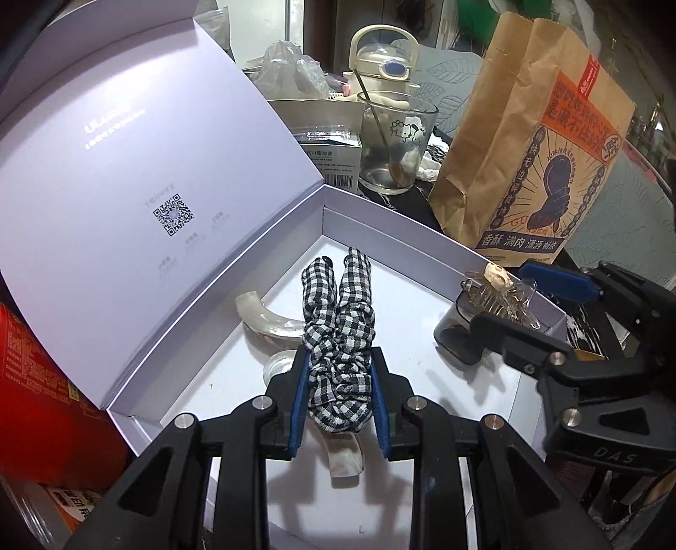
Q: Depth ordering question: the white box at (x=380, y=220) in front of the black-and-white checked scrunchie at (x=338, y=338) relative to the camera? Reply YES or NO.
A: NO.
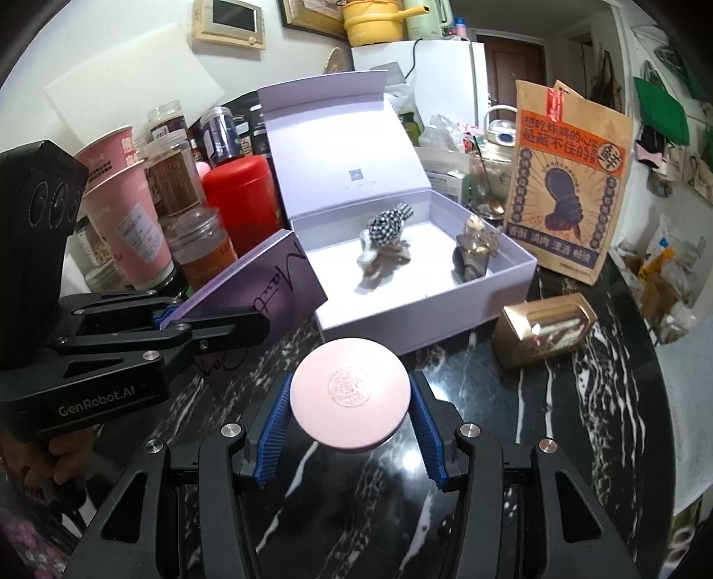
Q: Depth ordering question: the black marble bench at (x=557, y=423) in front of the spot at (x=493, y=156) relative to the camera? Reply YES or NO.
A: YES.
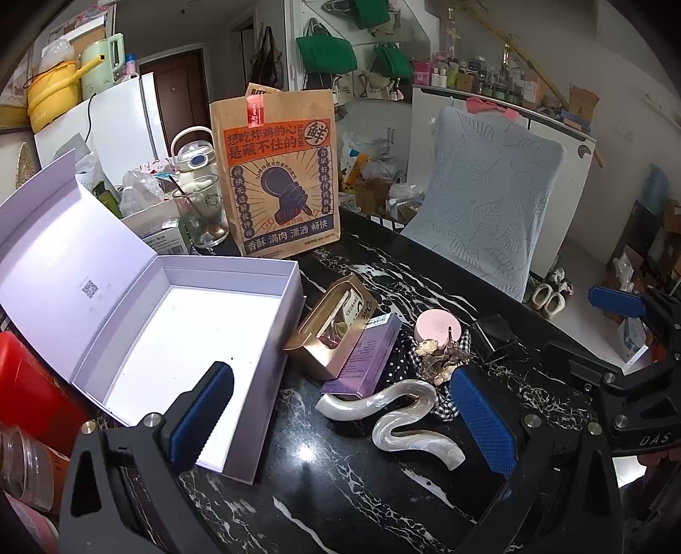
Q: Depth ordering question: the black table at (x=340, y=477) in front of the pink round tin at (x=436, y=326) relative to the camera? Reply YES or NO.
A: YES.
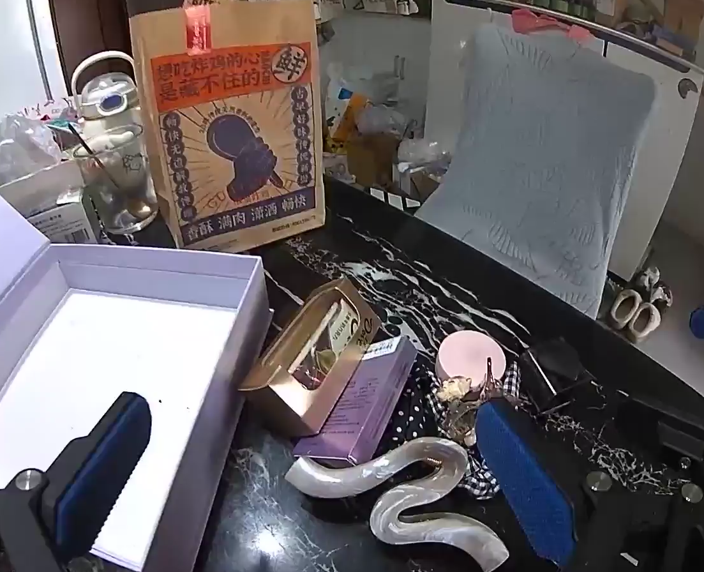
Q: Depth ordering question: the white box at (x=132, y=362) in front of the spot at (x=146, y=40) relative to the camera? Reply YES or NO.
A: NO.
